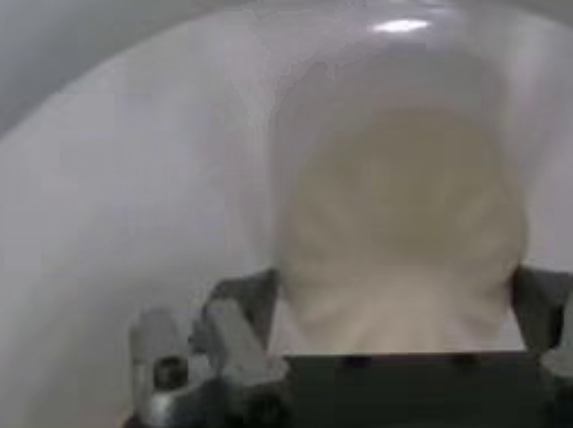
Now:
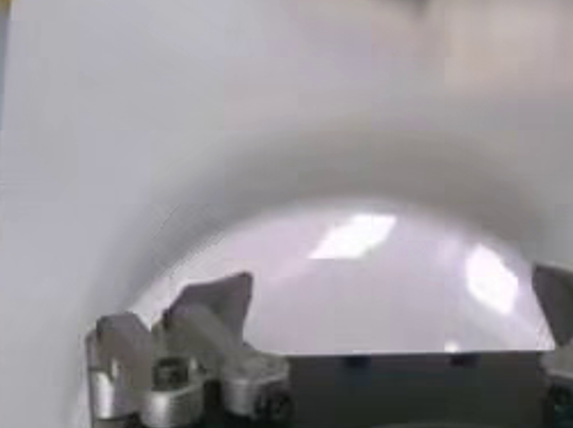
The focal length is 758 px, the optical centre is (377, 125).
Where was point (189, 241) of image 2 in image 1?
[63, 79]
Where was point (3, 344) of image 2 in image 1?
out of view
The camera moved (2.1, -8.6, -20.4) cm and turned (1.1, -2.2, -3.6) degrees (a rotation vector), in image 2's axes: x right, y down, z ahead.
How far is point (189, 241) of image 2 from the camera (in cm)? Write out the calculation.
Match in image 1: (63, 79)
Lens distortion: small
With the camera's turn undone = (63, 79) rotated by (-1.1, 2.2, 3.6) degrees = (100, 76)
Disparity in y = 76 − 241 = -165 px
Pixels from centre = 76 − 125 = -49 px
Depth = (focal length × move down − pixels from centre × move ahead) ÷ disparity = (758 × (-8.6) − (-49) × (-20.4)) ÷ (-165) = (-6518.8 − 999.6) ÷ (-165) = -7518.4 ÷ (-165) = 45.6 cm
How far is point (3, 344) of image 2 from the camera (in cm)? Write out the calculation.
Match in image 1: out of view, so can't triangulate
Depth ≈ 43.8 cm
